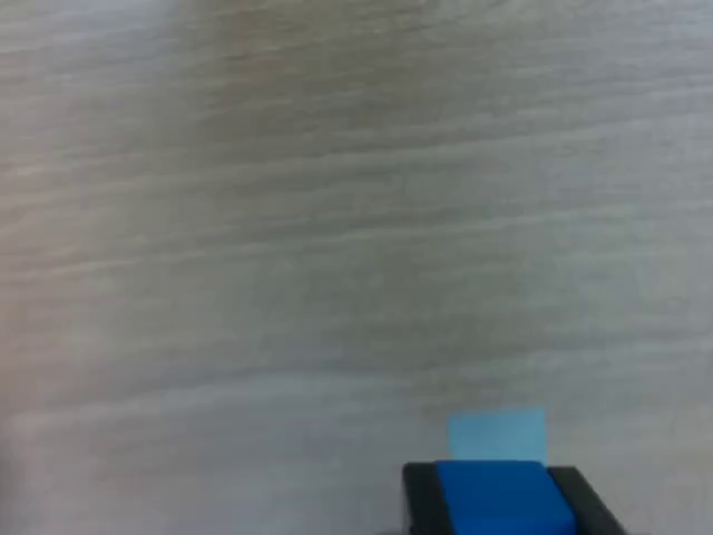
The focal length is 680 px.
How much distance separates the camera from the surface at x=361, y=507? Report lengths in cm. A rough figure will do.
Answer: 20 cm.
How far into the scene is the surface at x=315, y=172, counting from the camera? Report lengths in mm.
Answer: 178 mm.
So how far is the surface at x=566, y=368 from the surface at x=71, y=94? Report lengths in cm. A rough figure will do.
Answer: 15 cm.
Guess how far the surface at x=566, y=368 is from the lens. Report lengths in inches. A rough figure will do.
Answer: 8 in.
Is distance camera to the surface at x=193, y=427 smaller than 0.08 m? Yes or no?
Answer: No.
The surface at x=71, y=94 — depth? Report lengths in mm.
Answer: 175 mm.
